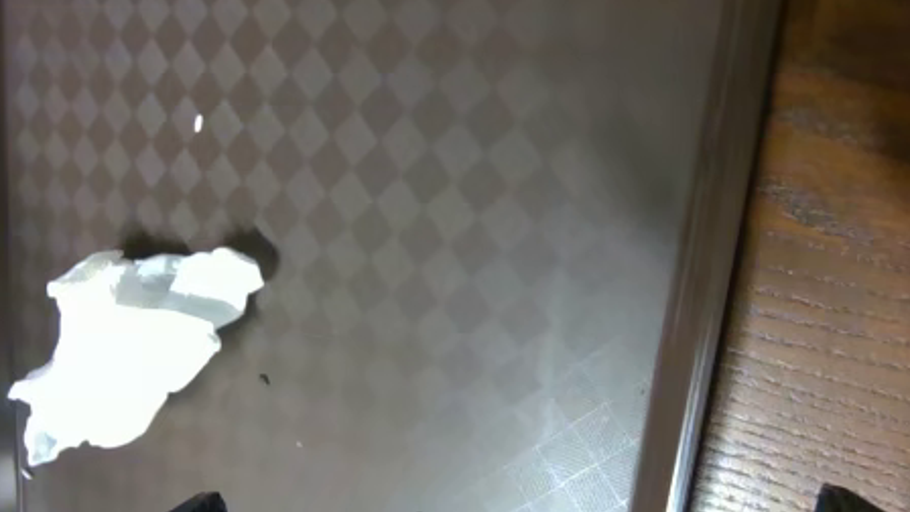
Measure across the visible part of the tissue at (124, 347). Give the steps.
True size ≈ 5.5 cm
Opposite edges: (53, 281), (171, 390)
Size in the image = sqrt((171 - 53)^2 + (390 - 281)^2) = 161 px
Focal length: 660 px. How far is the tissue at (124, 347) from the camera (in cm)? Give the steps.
Distance from the camera = focal length * true size / size in the image = 660 * 5.5 / 161 = 22.5 cm
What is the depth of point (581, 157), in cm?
17.2
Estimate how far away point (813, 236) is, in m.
0.153
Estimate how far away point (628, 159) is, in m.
0.167
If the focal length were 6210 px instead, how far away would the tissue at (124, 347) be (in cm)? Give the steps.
Distance from the camera = focal length * true size / size in the image = 6210 * 5.5 / 161 = 212.1 cm
